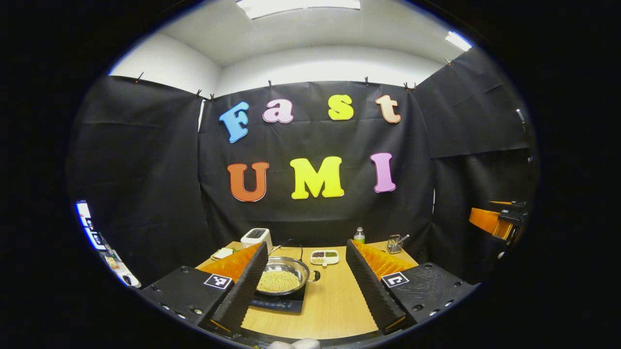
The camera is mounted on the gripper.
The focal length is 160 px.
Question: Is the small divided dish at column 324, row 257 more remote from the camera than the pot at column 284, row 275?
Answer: yes

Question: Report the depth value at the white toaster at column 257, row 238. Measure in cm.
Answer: 71.8 cm.

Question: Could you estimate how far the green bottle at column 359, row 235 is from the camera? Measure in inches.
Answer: It's 27.9 in away.

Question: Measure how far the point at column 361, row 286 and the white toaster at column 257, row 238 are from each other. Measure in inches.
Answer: Approximately 29.7 in.

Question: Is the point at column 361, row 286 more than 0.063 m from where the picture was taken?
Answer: yes

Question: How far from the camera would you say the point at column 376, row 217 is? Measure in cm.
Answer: Maybe 94.6 cm.

